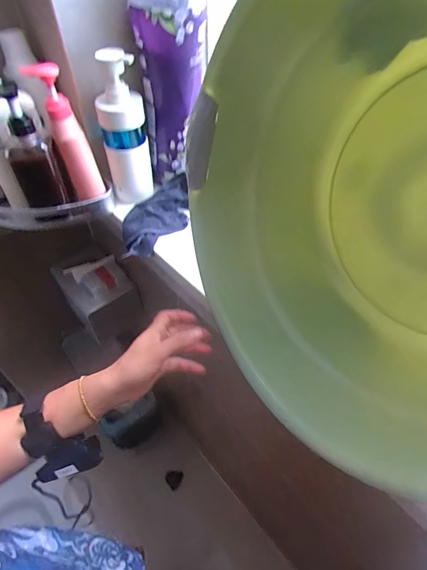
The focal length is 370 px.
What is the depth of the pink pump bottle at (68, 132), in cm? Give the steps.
Opposite edges: (37, 62), (98, 198)
Physical size ≈ 24.3 cm
Apparent size = sqrt((98 - 37)^2 + (198 - 62)^2) = 149 px
Depth = focal length * physical size / apparent size = 370 * 24.3 / 149 = 60.3 cm
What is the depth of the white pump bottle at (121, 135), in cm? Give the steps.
Opposite edges: (106, 47), (138, 203)
Physical size ≈ 26.9 cm
Apparent size = sqrt((138 - 106)^2 + (203 - 47)^2) = 159 px
Depth = focal length * physical size / apparent size = 370 * 26.9 / 159 = 62.6 cm
